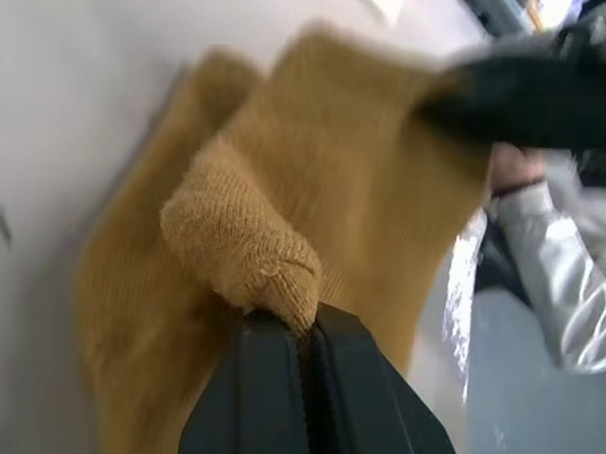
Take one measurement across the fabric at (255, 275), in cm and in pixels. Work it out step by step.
Actual span ≈ 8.5 cm
Endpoints: (108, 209), (411, 346)
Span in the image = √((411 - 108)² + (346 - 209)²) = 333 px
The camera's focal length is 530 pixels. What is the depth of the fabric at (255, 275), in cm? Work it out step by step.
Depth = focal length · actual span / span in the image = 530 · 8.5 / 333 = 13.5 cm
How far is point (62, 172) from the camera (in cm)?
13.6
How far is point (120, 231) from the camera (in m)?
0.13
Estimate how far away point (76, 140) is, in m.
0.14
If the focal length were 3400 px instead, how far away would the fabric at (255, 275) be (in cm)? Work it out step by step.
Depth = focal length · actual span / span in the image = 3400 · 8.5 / 333 = 86.8 cm
